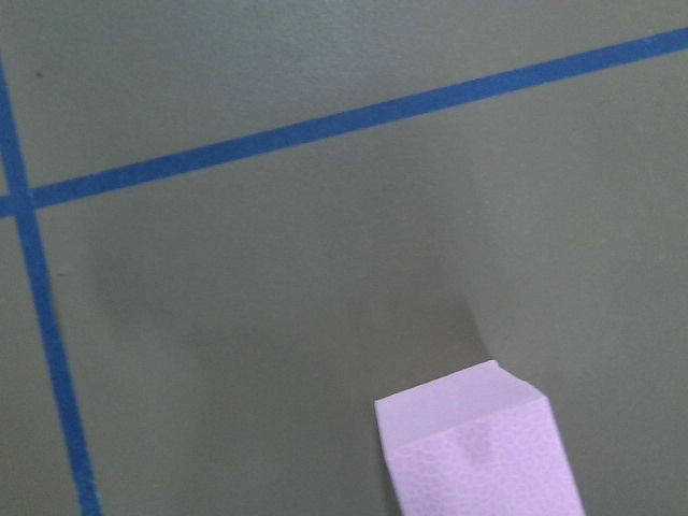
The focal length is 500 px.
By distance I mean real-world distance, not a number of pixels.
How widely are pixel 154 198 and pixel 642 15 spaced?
25.3 cm

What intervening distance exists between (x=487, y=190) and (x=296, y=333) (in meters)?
0.116

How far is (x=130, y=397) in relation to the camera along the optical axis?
0.239 meters

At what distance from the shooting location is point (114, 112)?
236 mm

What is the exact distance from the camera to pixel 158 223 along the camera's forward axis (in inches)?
9.35

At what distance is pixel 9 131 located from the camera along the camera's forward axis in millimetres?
234

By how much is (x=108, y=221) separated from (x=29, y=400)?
93 millimetres

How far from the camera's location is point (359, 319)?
0.791 ft

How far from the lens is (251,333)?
24.0cm

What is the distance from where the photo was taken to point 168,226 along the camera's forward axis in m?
0.238

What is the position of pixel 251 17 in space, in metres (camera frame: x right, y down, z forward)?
(-0.045, -0.114, 0.237)

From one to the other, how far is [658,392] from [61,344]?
293 mm

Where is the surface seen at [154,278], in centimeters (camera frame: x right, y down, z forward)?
(-9.1, 1.1, 23.8)

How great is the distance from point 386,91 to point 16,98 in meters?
0.176

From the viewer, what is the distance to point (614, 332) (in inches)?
9.64

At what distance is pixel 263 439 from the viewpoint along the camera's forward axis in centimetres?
24.1

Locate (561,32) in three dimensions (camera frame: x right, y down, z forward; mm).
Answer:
(106, -109, 240)

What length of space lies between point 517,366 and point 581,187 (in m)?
0.093
